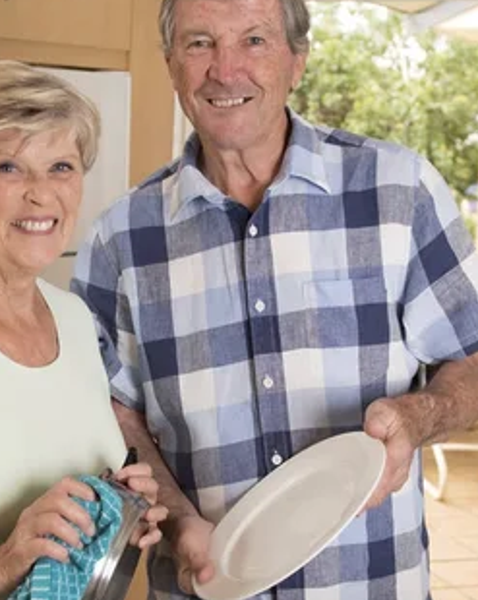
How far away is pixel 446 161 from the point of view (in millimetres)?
4360

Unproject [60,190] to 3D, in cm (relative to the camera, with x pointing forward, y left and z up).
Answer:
(161, 21, 13)

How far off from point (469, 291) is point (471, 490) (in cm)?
234

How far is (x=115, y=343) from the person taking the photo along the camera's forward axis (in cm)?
201

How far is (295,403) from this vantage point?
6.18 ft

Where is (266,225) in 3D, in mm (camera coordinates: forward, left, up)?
(1907, -37, 101)

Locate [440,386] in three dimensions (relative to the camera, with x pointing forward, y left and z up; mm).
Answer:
(1923, -275, -118)

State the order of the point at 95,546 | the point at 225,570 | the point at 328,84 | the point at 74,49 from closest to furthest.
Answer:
the point at 95,546 < the point at 225,570 < the point at 74,49 < the point at 328,84

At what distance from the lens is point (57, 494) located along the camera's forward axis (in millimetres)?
1447

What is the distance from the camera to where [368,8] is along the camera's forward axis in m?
4.34

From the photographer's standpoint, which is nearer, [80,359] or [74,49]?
[80,359]

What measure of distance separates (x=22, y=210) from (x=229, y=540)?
511 millimetres

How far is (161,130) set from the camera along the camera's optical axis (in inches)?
158

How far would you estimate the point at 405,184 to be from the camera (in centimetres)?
191

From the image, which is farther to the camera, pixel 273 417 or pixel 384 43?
pixel 384 43

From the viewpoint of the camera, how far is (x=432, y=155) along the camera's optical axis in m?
4.43

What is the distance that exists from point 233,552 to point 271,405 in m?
0.22

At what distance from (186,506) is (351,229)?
1.44 ft

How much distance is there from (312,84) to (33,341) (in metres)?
3.23

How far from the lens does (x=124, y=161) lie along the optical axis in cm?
384

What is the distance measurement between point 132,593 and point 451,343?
2.28m

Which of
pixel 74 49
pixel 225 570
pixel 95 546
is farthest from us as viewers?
pixel 74 49
